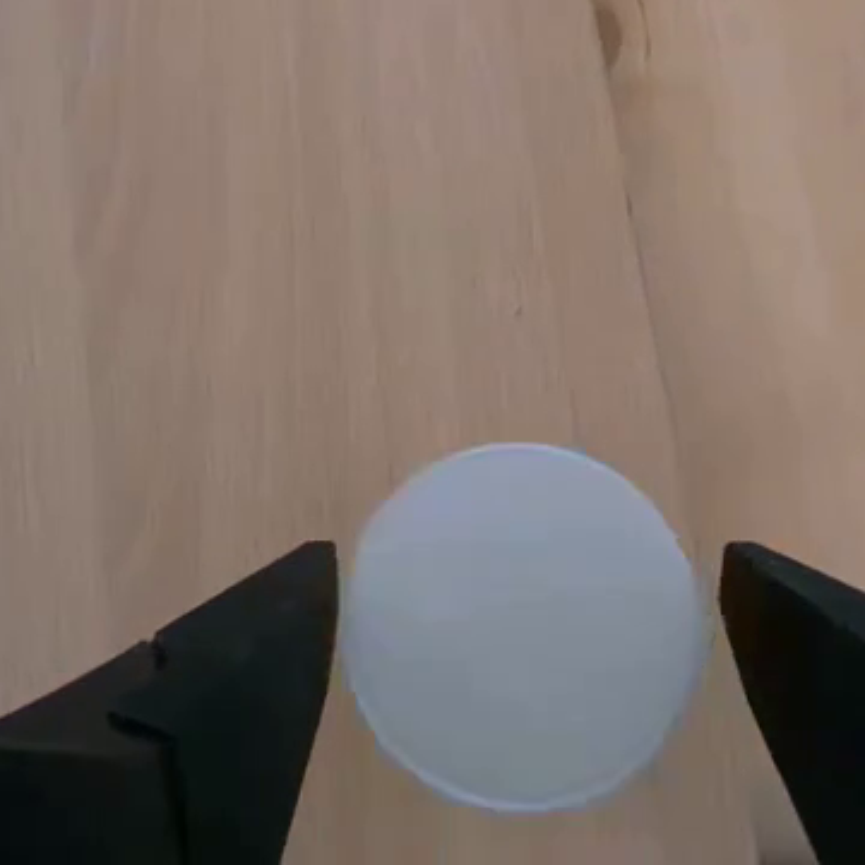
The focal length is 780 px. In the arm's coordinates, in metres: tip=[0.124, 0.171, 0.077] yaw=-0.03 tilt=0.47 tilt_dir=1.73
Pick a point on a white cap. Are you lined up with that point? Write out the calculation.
White cap: pixel (520, 630)
Where the gripper would land: (539, 571)
Gap right in the image ≈ -0.003 m
Gap up in the image ≈ -0.006 m
Image right, in the arm's axes = (cos(yaw), sin(yaw)) = (cos(-0.03), sin(-0.03)) = (1.000, -0.030)
Image up, in the arm's axes = (-sin(yaw), cos(yaw)) = (0.030, 1.000)
Move = gap right × image right + gap up × image up = -0.003 × (1.000, -0.030) + (-0.006) × (0.030, 1.000) = (-0.003, -0.006) m
Goal = tip + move = (0.124, 0.171) + (-0.003, -0.006) = (0.121, 0.165) m
Length of the move = √((-0.003)² + (-0.006)²) = 0.007 m
Lined up (within 0.02 m)? 0.007 < 0.02, so yes
